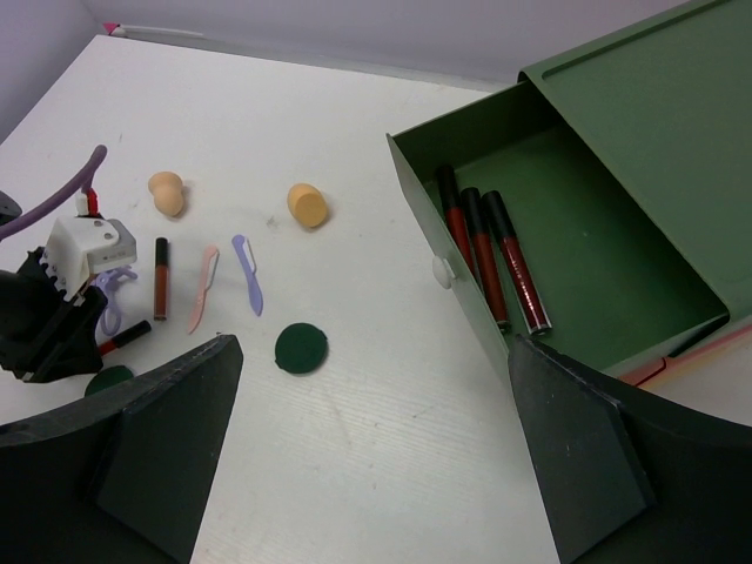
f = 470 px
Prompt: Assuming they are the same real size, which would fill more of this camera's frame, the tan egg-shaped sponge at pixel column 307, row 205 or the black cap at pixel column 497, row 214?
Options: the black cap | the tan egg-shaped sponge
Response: the black cap

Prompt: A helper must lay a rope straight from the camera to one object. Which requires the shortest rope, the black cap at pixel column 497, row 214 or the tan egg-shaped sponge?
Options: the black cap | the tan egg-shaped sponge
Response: the black cap

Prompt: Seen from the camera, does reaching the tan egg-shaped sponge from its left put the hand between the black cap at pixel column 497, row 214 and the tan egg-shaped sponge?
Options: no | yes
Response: no

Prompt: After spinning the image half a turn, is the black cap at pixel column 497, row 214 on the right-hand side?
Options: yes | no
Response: no

